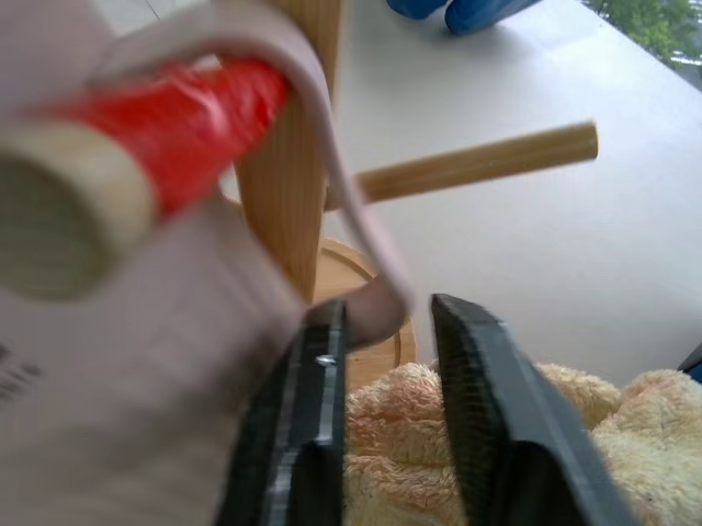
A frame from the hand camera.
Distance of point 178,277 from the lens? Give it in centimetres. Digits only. 7.7
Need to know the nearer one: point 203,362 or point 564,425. point 564,425
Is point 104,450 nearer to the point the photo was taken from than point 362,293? Yes
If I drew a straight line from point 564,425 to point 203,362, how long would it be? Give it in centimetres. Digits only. 6.4
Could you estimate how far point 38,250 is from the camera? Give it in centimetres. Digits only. 5.6
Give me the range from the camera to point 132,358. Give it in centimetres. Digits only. 7.4
